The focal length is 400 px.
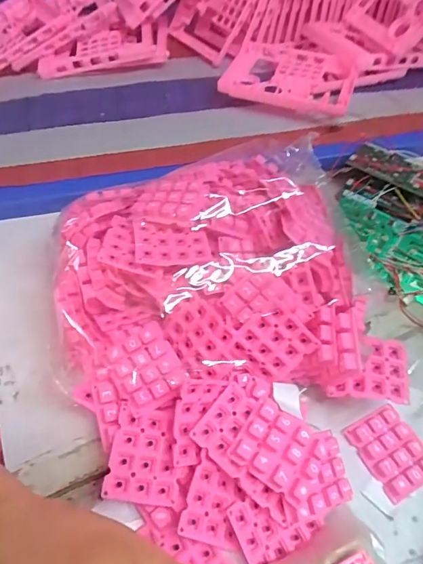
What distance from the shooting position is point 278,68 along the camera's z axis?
54.8cm

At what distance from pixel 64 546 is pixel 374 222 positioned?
1.223 ft

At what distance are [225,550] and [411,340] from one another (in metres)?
0.235

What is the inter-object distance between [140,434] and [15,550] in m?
0.111

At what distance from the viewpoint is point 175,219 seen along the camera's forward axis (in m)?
0.329

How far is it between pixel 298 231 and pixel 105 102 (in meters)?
0.352

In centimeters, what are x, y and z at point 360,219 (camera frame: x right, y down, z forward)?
(15.4, -6.4, 41.3)

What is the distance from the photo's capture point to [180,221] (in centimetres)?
32.8

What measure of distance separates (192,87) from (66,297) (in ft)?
1.280

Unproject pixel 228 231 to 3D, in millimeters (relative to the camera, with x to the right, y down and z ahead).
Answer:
(15, -43, 340)

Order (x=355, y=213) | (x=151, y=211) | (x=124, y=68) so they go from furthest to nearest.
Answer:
(x=124, y=68), (x=355, y=213), (x=151, y=211)

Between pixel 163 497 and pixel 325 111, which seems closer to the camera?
pixel 163 497

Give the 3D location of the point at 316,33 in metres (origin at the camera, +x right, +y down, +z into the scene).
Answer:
(0.164, -0.387, 0.627)

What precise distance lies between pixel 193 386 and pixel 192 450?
0.044m

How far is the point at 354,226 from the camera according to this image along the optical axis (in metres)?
0.414

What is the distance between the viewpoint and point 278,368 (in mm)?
311

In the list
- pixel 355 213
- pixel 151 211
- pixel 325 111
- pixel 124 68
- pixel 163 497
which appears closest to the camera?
pixel 163 497

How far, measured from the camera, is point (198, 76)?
58.9 centimetres

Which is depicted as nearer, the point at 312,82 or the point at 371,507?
the point at 371,507

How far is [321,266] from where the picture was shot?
32.2 centimetres

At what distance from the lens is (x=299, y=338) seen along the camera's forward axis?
0.304 meters

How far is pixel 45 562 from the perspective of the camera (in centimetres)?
17.5

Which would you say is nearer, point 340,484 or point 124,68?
point 340,484
